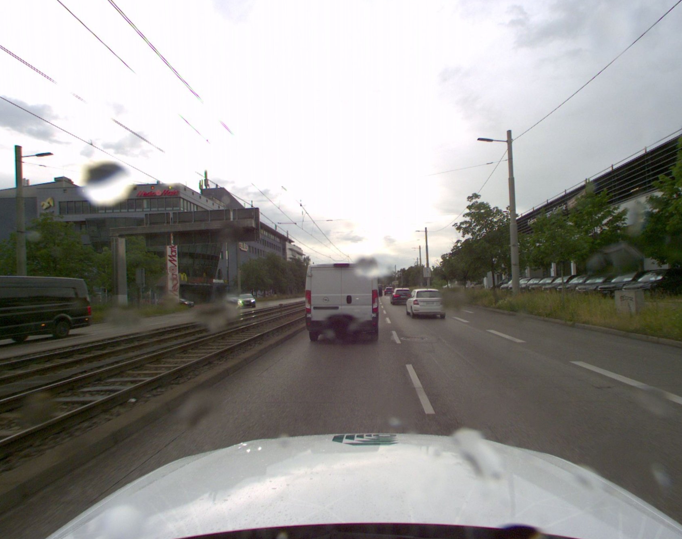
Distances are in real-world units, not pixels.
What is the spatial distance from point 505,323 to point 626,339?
5.34 meters

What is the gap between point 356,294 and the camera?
10023 mm

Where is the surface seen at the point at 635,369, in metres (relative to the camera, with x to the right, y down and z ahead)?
(5.33, 1.77, 6.74)

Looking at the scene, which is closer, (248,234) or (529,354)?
(529,354)

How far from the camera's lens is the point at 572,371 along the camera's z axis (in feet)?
22.1

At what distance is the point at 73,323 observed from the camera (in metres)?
17.5

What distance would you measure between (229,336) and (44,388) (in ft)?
23.1

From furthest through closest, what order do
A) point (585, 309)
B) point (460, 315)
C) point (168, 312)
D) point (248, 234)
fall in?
point (168, 312) → point (248, 234) → point (460, 315) → point (585, 309)

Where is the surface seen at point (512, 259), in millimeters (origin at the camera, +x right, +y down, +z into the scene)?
(11664, -628, 25963)

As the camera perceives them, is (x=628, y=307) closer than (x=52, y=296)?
Yes

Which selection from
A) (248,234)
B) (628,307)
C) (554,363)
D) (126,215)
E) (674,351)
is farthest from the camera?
(126,215)

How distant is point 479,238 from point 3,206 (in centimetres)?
8165

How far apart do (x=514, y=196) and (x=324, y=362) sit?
21.2 metres

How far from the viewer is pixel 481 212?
2867 cm

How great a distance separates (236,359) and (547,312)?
1395 centimetres

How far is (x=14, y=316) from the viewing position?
14.6 metres

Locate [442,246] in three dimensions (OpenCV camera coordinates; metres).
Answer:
(17.22, -3.67, 65.28)

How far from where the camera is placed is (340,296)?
10.0 meters

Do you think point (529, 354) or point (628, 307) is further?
point (628, 307)

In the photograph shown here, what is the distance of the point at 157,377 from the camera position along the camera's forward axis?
751 centimetres

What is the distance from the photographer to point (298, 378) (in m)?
6.84

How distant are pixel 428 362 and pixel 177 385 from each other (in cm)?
468

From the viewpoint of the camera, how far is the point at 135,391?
19.2 ft
